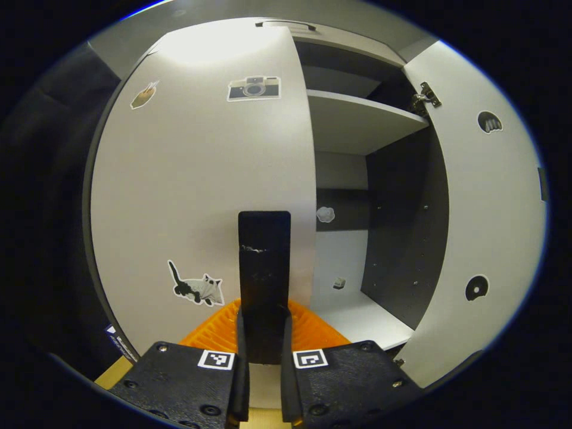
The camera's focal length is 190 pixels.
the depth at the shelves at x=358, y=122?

around 6.2 in

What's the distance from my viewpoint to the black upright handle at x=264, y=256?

around 3.9 in

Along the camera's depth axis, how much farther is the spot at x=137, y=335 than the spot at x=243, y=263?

around 1.1 in

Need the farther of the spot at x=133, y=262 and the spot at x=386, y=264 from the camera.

the spot at x=386, y=264

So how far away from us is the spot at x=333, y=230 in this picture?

around 10.5 in

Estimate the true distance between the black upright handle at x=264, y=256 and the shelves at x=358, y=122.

around 6.4 in

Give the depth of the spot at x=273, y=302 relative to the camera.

around 4.0 in

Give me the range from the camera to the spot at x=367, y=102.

around 4.8 in

